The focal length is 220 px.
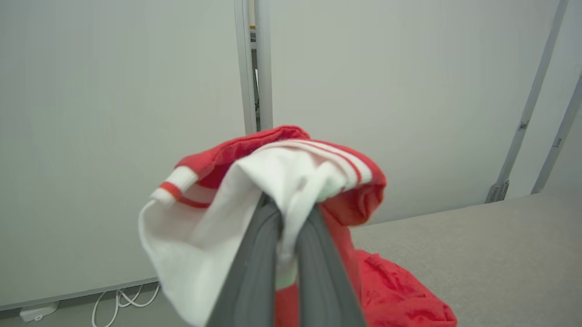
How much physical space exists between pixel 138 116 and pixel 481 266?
0.771m

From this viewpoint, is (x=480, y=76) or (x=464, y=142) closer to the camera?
(x=480, y=76)

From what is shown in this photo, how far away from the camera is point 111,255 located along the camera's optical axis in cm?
62.7

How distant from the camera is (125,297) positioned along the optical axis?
0.703m

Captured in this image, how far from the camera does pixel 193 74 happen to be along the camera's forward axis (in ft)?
1.671

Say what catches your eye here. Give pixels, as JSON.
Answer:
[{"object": "bright red soft jersey garment", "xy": [213, 218]}]

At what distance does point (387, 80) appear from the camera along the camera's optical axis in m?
0.640

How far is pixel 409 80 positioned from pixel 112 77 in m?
0.768

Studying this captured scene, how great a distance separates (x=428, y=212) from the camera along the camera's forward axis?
953mm

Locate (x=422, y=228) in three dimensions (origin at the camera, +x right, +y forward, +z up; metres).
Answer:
(0.311, 0.512, -0.157)

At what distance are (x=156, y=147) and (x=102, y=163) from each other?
13.3 cm

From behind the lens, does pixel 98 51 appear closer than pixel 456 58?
Yes

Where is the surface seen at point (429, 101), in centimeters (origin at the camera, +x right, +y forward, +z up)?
(45.5, 71.1, 19.5)

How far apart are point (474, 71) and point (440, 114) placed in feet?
0.561

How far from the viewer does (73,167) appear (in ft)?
1.680

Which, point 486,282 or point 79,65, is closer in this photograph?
point 486,282

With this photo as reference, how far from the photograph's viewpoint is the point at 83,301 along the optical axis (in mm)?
697

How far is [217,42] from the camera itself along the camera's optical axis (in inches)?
19.59
